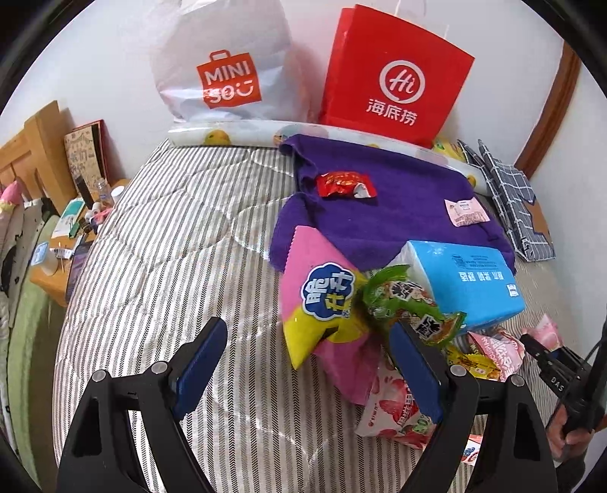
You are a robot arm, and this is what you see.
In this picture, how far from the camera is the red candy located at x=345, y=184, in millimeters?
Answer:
267
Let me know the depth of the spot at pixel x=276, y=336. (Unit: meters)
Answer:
0.180
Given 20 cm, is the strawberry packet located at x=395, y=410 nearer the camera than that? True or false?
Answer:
true
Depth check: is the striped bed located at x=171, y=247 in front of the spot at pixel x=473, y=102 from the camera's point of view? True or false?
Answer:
true
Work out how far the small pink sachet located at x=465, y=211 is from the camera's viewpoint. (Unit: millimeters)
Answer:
315
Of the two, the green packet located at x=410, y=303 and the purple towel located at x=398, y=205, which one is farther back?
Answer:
purple towel
